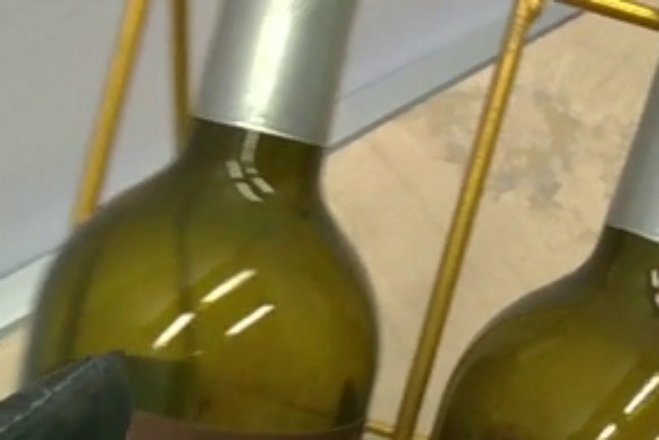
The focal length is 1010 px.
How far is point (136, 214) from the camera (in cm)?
19.7
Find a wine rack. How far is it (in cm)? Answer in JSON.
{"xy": [498, 113], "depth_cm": 22.7}
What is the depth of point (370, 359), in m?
0.210
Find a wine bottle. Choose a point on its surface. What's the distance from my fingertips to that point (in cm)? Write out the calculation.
Where the fingertips would meet: pixel (421, 380), depth ≈ 14.8 cm
Wine bottle: pixel (206, 324), depth ≈ 18.7 cm
Ahead = object depth - fingertip depth = 18.7 - 14.8 = 3.9 cm
Right of the fingertips ≈ -4.2 cm
Down from the fingertips ≈ -0.4 cm
Distance = √(ahead² + right² + down²) = √(3.9² + (-4.2)² + (-0.4)²) = 5.7 cm
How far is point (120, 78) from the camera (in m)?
0.227
